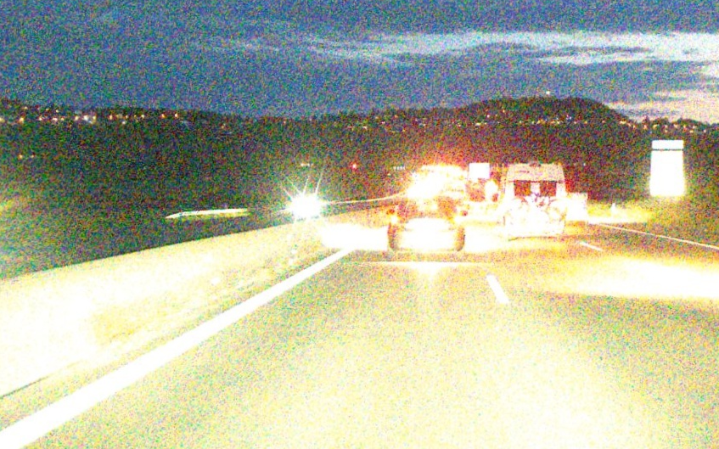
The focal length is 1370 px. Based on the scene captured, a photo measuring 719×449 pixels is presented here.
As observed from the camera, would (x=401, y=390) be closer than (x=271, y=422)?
No

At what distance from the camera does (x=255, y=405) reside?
10209 millimetres

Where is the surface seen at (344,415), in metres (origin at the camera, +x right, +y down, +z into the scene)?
(-0.10, 1.28, 9.68)

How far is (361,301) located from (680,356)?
7.34m

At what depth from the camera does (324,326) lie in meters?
16.2

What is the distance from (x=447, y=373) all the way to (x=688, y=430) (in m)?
3.27

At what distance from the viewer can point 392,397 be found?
10646mm

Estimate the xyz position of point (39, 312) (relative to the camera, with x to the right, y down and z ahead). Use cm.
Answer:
(-272, 71, 1201)

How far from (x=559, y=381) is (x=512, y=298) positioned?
916cm

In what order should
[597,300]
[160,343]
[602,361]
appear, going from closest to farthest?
[602,361], [160,343], [597,300]

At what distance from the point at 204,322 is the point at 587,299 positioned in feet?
21.6

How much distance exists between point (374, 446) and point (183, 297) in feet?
31.2

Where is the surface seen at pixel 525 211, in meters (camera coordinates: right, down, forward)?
(5.19, -0.36, 42.75)

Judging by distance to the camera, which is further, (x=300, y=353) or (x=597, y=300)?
(x=597, y=300)

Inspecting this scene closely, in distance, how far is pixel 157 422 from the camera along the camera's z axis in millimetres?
9460

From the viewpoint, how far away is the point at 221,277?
2106 centimetres

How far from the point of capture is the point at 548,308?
62.0 feet

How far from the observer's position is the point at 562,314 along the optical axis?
17856mm

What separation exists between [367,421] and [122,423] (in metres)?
1.65

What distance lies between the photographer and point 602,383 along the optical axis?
1133cm

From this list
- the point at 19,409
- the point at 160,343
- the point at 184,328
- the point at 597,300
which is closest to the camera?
the point at 19,409

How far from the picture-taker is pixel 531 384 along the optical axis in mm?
11364

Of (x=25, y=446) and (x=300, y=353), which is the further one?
(x=300, y=353)
